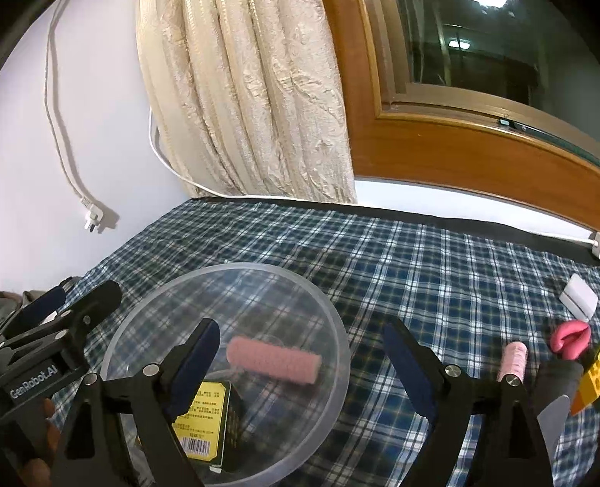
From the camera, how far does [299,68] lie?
28.1 cm

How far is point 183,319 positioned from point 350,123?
1.196ft

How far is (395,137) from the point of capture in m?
0.317

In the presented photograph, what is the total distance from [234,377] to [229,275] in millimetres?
117

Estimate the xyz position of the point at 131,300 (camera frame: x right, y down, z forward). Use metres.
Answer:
(-0.239, 0.077, 0.267)

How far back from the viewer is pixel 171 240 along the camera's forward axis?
0.391m

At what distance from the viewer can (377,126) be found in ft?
1.054

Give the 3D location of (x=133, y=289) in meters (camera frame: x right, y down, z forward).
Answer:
(-0.250, 0.065, 0.287)

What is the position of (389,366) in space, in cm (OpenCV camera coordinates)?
(7.2, 9.7, 16.1)

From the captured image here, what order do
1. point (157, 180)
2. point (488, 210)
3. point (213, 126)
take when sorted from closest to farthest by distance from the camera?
point (488, 210), point (213, 126), point (157, 180)

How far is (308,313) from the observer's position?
22.3cm

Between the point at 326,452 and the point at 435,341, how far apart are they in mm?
128

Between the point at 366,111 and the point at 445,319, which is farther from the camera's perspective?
the point at 366,111

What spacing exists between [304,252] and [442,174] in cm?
24.7

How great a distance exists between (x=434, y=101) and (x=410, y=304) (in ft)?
1.189

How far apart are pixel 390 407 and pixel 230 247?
29.9 centimetres

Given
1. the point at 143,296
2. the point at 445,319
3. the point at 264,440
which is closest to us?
the point at 264,440

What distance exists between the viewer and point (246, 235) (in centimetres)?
37.5

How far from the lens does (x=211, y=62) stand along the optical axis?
29.9 centimetres

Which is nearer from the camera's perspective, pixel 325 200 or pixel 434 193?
pixel 434 193

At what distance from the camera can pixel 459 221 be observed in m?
0.319

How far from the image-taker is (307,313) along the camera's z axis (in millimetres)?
223

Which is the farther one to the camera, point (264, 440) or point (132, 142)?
point (132, 142)
